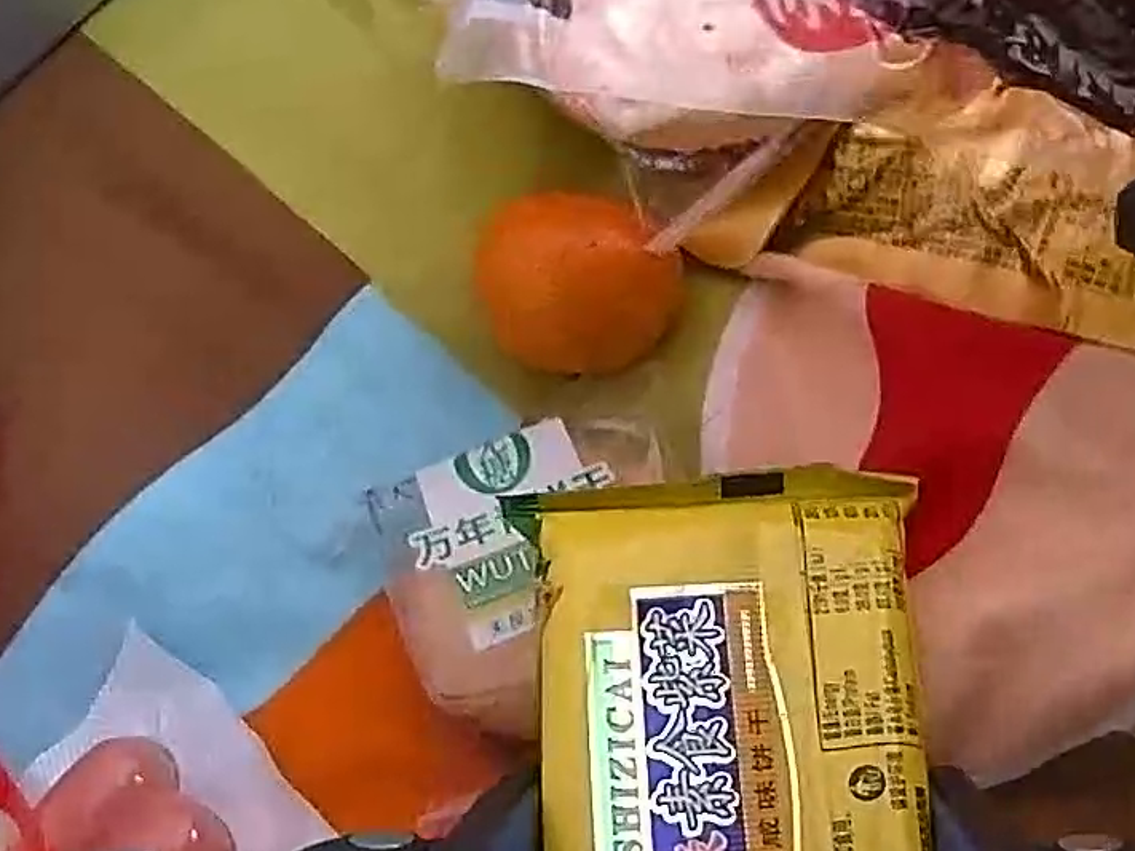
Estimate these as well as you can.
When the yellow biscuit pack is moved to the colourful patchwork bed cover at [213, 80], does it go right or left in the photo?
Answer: left
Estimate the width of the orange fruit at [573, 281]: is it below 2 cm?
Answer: No.
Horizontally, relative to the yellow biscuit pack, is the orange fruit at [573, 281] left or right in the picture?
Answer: left
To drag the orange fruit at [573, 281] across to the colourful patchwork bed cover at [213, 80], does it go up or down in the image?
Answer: up
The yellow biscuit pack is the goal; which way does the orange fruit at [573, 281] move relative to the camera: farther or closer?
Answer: closer
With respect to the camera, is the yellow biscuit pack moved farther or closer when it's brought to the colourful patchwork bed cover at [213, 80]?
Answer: farther
